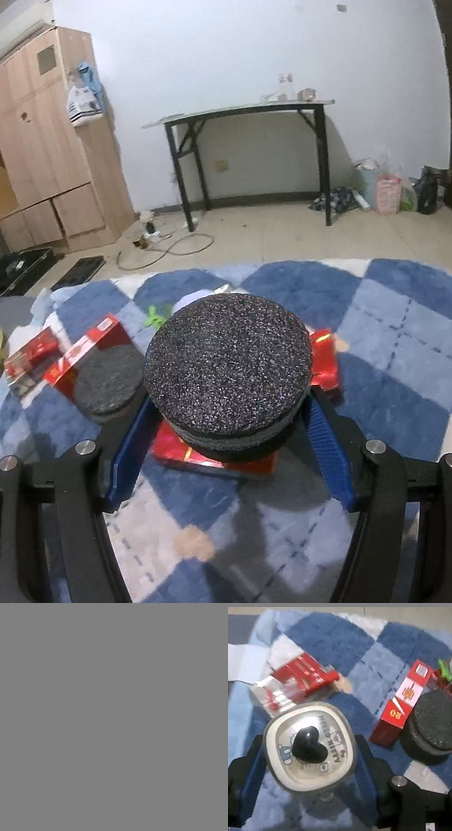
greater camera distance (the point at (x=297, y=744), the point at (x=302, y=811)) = The point at (x=302, y=811)
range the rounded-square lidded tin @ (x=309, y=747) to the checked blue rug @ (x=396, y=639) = 28 cm
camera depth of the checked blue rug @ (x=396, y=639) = 31 cm
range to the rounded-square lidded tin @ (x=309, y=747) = 10 cm
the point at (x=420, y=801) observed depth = 7 cm
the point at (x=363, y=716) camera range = 26 cm
